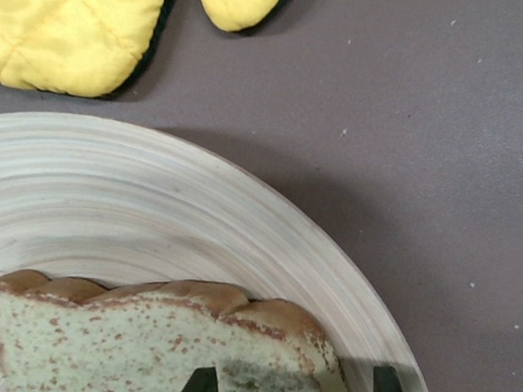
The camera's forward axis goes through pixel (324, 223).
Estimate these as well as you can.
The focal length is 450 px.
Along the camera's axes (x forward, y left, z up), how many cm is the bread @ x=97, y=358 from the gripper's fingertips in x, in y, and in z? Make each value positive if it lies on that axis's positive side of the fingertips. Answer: (0.3, 7.4, 1.0)
